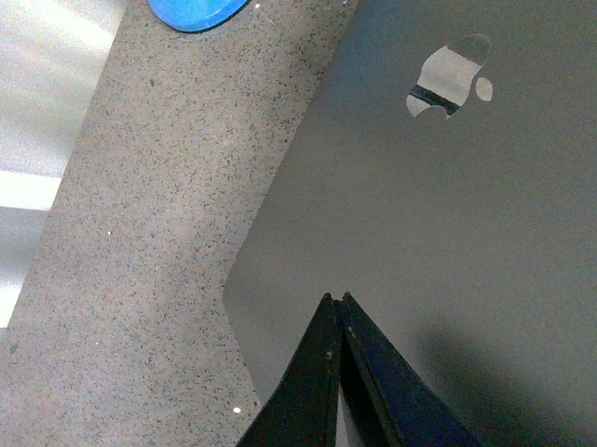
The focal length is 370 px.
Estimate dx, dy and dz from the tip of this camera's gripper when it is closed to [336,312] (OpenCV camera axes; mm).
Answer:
(0, -2, -15)

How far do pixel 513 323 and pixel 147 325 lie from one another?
0.258 meters

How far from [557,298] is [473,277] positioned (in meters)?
0.021

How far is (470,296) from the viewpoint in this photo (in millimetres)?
107

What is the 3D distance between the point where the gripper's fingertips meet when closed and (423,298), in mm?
36

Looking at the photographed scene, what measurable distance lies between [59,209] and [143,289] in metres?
0.149

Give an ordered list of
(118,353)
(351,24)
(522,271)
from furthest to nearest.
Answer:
(118,353) > (351,24) > (522,271)

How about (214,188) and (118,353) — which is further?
(118,353)

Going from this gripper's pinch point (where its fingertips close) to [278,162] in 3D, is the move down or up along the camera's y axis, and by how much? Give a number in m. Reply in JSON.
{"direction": "up", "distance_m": 0.064}

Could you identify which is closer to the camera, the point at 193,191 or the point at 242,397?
the point at 242,397

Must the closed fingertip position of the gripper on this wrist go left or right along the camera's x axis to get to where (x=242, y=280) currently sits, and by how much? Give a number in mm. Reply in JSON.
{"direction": "left", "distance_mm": 44}

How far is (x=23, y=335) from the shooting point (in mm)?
375

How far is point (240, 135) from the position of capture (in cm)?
25.4

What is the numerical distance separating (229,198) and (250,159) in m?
0.030

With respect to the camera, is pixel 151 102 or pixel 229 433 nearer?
pixel 229 433

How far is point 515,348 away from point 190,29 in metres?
0.294

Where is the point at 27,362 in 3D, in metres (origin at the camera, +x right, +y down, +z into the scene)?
(-0.270, 0.133, 0.368)

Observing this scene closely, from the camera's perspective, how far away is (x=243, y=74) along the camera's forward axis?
0.843ft

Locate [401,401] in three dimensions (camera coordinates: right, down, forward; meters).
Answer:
(0.018, 0.030, 0.063)

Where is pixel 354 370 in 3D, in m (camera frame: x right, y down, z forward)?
(0.012, 0.030, 0.078)

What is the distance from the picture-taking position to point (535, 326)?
0.094 metres

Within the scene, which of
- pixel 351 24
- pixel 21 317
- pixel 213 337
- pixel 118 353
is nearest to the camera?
pixel 351 24

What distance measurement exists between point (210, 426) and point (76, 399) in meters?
0.156

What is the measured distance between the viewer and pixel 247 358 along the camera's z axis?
23.2 cm

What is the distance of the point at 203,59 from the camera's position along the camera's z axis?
0.278 m

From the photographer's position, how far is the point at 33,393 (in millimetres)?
357

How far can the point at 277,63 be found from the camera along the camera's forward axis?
0.244 meters
